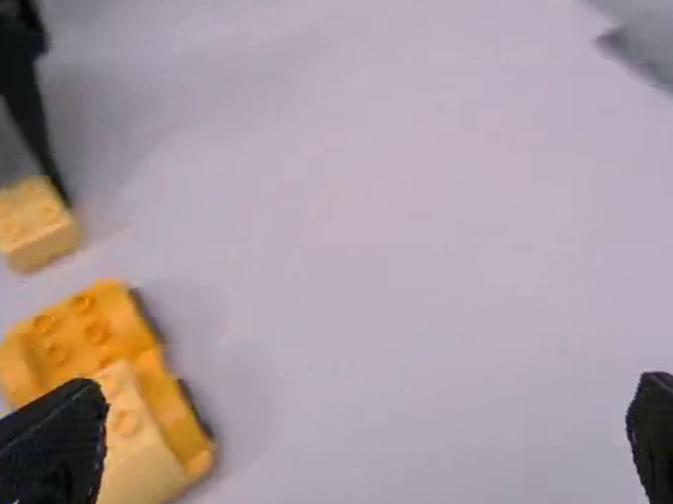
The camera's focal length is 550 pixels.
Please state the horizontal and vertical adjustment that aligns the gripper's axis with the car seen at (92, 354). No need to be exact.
left: 11cm; down: 7cm
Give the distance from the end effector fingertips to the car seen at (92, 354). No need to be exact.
16cm
